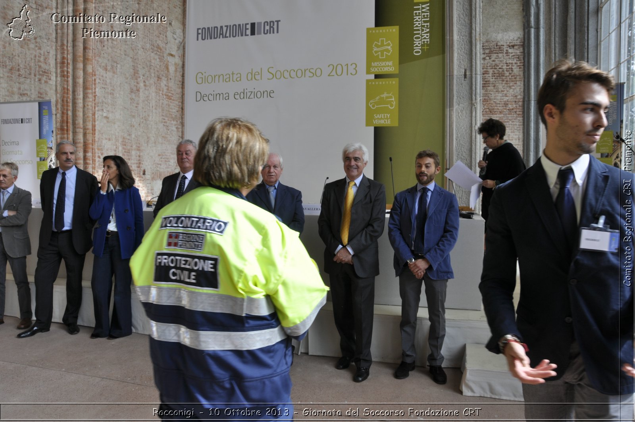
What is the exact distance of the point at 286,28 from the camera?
587cm

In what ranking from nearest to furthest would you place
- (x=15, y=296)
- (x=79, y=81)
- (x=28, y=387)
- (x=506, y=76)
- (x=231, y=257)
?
(x=231, y=257)
(x=28, y=387)
(x=15, y=296)
(x=79, y=81)
(x=506, y=76)

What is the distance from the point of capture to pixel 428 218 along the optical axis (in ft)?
11.3

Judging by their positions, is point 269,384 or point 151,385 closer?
point 269,384

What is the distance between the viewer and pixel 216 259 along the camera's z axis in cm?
133

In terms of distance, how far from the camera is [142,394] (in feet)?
10.5

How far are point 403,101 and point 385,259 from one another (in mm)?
2469

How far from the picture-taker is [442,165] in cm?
557

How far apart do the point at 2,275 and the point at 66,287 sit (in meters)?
0.76

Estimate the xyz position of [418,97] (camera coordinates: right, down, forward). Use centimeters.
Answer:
(130, -146, 563)

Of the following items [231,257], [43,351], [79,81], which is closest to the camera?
[231,257]

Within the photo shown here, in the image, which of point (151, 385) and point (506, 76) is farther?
point (506, 76)

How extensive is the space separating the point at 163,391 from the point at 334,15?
5329mm

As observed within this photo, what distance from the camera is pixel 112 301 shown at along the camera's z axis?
4.88 metres

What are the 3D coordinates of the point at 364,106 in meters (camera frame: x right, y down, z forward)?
(0.61, -1.34, 5.63)

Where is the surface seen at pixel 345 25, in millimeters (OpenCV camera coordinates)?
(356, -2391, 5641)

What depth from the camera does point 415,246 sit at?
137 inches

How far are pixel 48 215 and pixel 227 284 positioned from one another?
4.04m

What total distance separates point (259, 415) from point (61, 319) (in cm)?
449

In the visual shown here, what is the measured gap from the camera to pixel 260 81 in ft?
19.7

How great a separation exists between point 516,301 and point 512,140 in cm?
753

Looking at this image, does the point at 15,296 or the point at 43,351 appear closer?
the point at 43,351

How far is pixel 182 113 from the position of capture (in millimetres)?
11141
